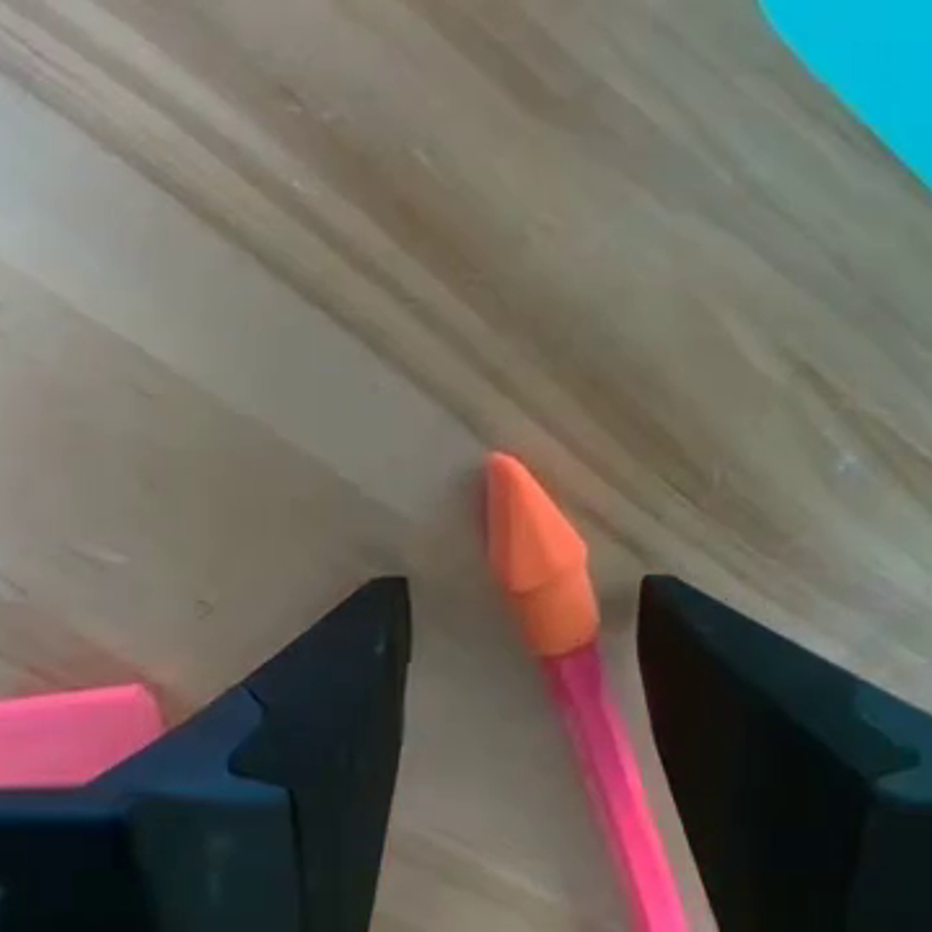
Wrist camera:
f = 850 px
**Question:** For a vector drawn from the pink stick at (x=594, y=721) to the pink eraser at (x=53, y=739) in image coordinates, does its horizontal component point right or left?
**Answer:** Left

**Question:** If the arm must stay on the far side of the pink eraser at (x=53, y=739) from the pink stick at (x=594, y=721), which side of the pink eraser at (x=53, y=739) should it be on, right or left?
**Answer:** Left

